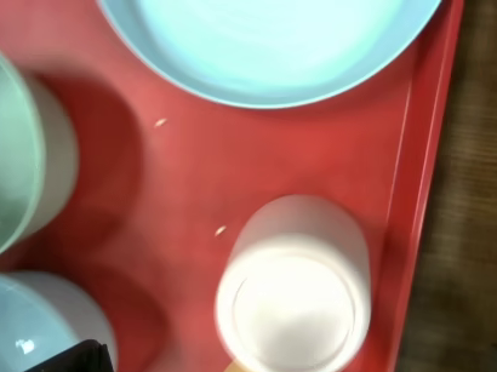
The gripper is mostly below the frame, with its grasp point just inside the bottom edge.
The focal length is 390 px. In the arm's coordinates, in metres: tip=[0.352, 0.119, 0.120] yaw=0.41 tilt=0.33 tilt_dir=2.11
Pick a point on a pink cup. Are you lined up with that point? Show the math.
Pink cup: pixel (295, 297)
Going straight down, the gripper lands at: (298, 301)
Offset right in the image ≈ -0.001 m
Offset up in the image ≈ 0.001 m
Image right, in the arm's axes = (cos(yaw), sin(yaw)) = (cos(0.41), sin(0.41)) = (0.917, 0.399)
Image up, in the arm's axes = (-sin(yaw), cos(yaw)) = (-0.399, 0.917)
Move = offset right · image right + offset up · image up = -0.001 · (0.917, 0.399) + 0.001 · (-0.399, 0.917) = (-0.001, 0.001) m
Target = tip + move = (0.352, 0.119) + (-0.001, 0.001) = (0.351, 0.120) m
Length of the move = √((-0.001)² + 0.001²) = 0.001 m
Lined up (within 0.02 m)? 0.001 < 0.02, so yes
